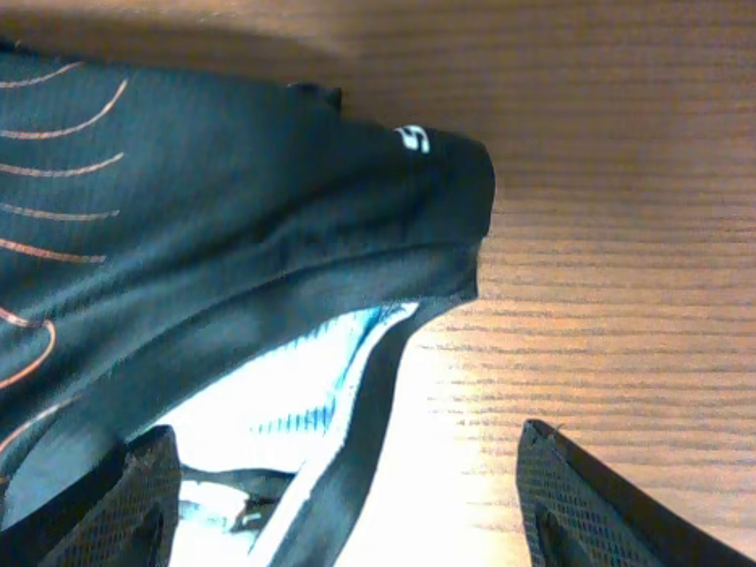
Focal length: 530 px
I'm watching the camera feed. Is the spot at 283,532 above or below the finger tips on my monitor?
Below
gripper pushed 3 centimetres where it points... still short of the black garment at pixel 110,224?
Yes
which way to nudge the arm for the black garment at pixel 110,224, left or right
Left
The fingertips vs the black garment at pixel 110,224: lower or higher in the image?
Lower
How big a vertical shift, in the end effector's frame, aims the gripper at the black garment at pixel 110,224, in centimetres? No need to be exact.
3 centimetres up
